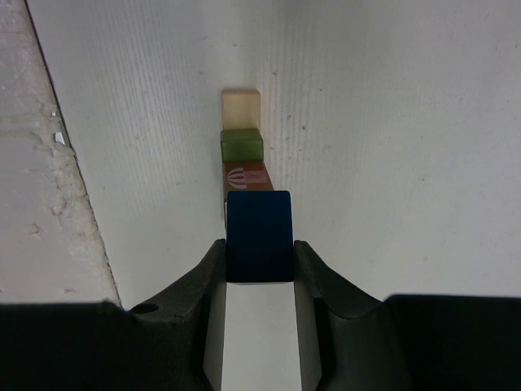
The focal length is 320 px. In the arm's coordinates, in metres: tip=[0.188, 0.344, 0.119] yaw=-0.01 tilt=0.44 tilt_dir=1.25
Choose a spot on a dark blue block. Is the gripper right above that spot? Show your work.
Dark blue block: at (260, 232)
Spot straight below the gripper: (264, 239)
Gap right in the picture ≈ -0.002 m
Gap up in the picture ≈ 0.011 m
Picture right, in the arm's axes = (cos(yaw), sin(yaw)) = (cos(-0.01), sin(-0.01)) = (1.000, -0.010)
Picture up, in the arm's axes = (-sin(yaw), cos(yaw)) = (0.010, 1.000)
Move = gap right × picture right + gap up × picture up = -0.002 × (1.000, -0.010) + 0.011 × (0.010, 1.000) = (-0.002, 0.011) m
Goal = tip + move = (0.188, 0.344) + (-0.002, 0.011) = (0.186, 0.355) m
Length of the move = √((-0.002)² + 0.011²) = 0.011 m
Lined up (within 0.02 m)? 0.011 < 0.02, so yes
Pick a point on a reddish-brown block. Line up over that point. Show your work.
Reddish-brown block: at (247, 174)
Spot straight below the gripper: (264, 239)
Gap right in the picture ≈ -0.002 m
Gap up in the picture ≈ 0.007 m
Picture right, in the arm's axes = (cos(yaw), sin(yaw)) = (cos(-0.01), sin(-0.01)) = (1.000, -0.010)
Picture up, in the arm's axes = (-sin(yaw), cos(yaw)) = (0.010, 1.000)
Move = gap right × picture right + gap up × picture up = -0.002 × (1.000, -0.010) + 0.007 × (0.010, 1.000) = (-0.002, 0.007) m
Goal = tip + move = (0.188, 0.344) + (-0.002, 0.007) = (0.186, 0.351) m
Length of the move = √((-0.002)² + 0.007²) = 0.007 m
Already lined up (within 0.02 m)? 0.007 < 0.02, so yes
